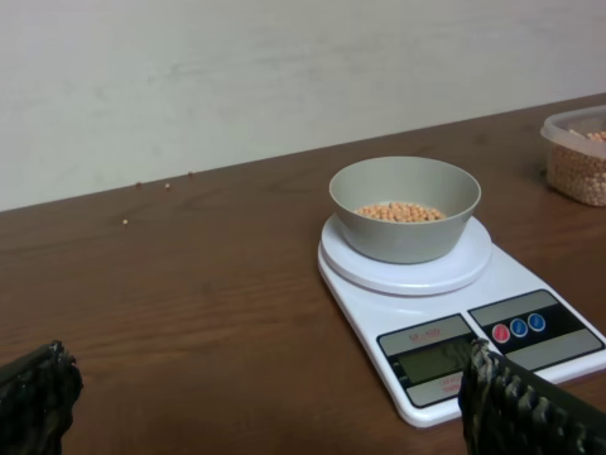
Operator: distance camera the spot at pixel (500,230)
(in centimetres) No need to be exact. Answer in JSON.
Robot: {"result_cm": 43}
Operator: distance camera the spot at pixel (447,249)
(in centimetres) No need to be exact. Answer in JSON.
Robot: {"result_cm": 33}
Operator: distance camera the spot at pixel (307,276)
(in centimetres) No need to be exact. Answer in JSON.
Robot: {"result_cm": 38}
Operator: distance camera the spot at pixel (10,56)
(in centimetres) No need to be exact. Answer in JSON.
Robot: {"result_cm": 46}
